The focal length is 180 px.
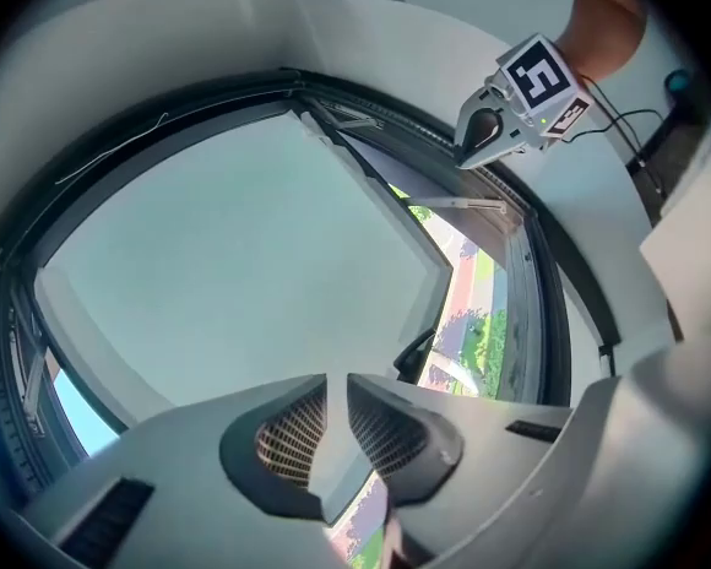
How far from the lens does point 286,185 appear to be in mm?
378

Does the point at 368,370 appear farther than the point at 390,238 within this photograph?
No

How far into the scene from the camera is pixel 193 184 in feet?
0.857

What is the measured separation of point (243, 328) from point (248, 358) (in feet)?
0.172

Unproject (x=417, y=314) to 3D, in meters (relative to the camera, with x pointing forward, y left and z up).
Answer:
(0.523, -0.179, -0.087)

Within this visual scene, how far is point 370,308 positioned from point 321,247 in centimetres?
18.1

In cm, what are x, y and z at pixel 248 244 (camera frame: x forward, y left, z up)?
(30.8, 20.0, 7.4)

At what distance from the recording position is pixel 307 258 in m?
0.370

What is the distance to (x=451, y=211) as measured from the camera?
1.710 ft

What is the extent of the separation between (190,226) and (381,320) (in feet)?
1.477

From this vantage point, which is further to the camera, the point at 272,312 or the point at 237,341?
the point at 272,312

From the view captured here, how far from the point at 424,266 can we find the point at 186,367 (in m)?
0.647

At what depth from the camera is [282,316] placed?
0.318 m

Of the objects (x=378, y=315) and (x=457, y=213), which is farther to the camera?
(x=457, y=213)

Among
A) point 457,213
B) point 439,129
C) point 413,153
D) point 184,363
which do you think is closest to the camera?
point 184,363

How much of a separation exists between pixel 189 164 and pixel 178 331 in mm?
339

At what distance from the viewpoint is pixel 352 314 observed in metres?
0.402

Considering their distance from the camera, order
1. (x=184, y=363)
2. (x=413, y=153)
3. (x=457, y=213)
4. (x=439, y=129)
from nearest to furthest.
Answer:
1. (x=184, y=363)
2. (x=439, y=129)
3. (x=413, y=153)
4. (x=457, y=213)

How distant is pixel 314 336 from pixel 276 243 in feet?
0.649

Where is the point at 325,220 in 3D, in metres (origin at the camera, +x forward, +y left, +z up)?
(0.415, 0.070, 0.152)

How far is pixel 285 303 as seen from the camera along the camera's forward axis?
32.6cm

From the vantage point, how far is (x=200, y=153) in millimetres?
274

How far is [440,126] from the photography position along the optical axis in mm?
358
